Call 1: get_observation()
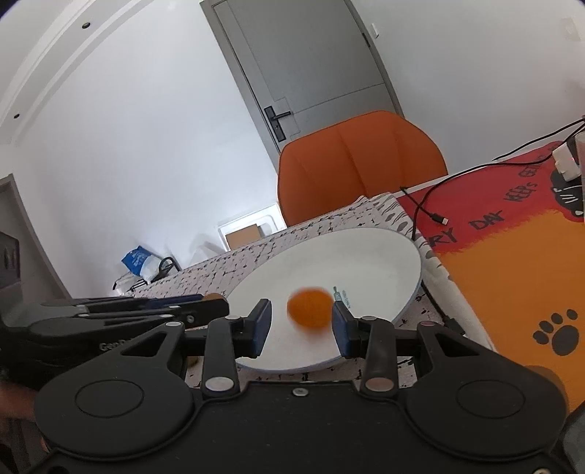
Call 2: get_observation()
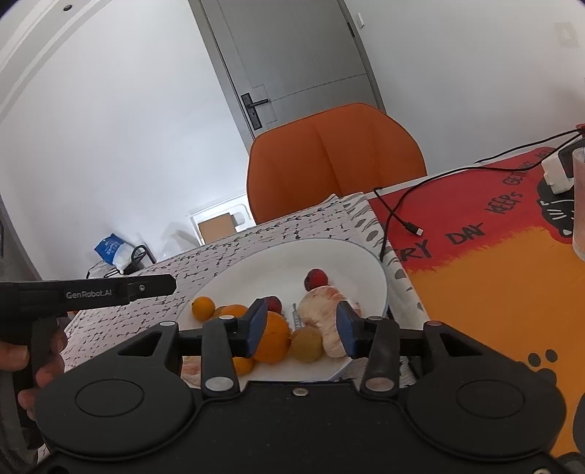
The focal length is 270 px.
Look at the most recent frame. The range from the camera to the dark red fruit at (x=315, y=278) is 0.3 m.
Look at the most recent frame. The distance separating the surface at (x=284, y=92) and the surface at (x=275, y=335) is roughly 1.6 m.
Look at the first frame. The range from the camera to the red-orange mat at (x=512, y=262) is 0.2 m.
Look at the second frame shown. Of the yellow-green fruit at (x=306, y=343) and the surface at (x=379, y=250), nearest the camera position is the yellow-green fruit at (x=306, y=343).
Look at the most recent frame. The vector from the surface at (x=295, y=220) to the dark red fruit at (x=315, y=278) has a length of 0.2 m.
